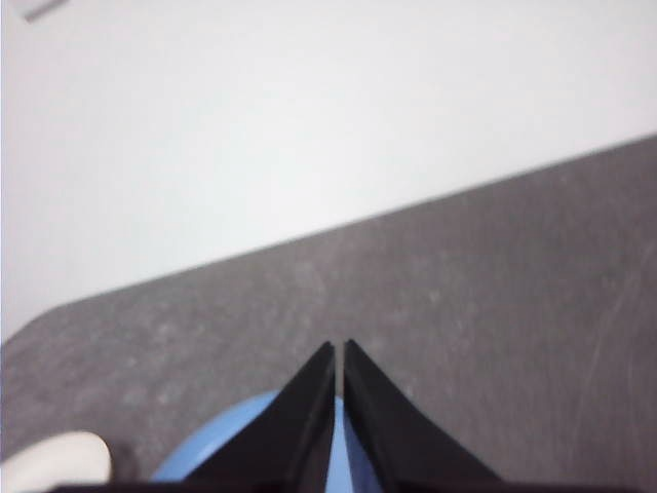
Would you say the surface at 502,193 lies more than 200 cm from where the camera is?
nope
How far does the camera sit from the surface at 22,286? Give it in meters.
Estimated at 0.930 m.
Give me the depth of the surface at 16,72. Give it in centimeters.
Estimated at 72.3 cm.
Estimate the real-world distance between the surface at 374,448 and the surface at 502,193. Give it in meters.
0.652 m or so.
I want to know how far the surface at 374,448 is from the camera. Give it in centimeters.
Somewhere near 7.7 cm.
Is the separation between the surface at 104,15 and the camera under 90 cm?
yep
